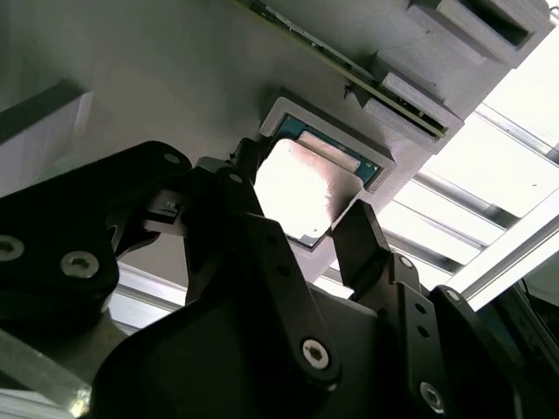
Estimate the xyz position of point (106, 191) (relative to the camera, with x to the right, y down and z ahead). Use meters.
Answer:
(-0.042, -0.004, 0.085)

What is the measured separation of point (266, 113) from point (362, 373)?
105 millimetres

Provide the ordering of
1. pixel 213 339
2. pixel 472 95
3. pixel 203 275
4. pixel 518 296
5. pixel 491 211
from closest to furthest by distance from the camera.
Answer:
pixel 213 339, pixel 203 275, pixel 472 95, pixel 491 211, pixel 518 296

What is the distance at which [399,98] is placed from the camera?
0.394 feet

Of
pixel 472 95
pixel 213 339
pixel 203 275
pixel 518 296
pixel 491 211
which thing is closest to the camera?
pixel 213 339

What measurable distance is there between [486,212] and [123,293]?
22.6 centimetres

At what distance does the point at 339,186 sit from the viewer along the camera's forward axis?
14.9cm

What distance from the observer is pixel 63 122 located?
13.6cm

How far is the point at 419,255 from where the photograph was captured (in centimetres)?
20.2

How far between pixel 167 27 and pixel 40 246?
0.10m

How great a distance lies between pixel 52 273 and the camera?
0.201ft

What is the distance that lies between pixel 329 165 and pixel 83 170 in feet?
0.30

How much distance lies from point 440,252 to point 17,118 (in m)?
0.21

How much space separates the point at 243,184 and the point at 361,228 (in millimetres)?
59

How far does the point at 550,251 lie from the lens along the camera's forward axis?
0.637 feet

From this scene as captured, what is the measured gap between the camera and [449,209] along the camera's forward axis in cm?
18.2

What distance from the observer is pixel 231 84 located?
0.14 metres

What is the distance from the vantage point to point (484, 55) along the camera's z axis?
12.8 cm

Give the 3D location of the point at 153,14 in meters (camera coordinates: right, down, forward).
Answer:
(-0.046, -0.071, 0.127)

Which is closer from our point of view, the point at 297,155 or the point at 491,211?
the point at 297,155

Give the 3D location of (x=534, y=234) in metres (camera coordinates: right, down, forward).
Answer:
(0.141, 0.015, 0.188)

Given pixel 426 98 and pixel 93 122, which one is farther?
pixel 93 122

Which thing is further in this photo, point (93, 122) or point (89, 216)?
point (93, 122)
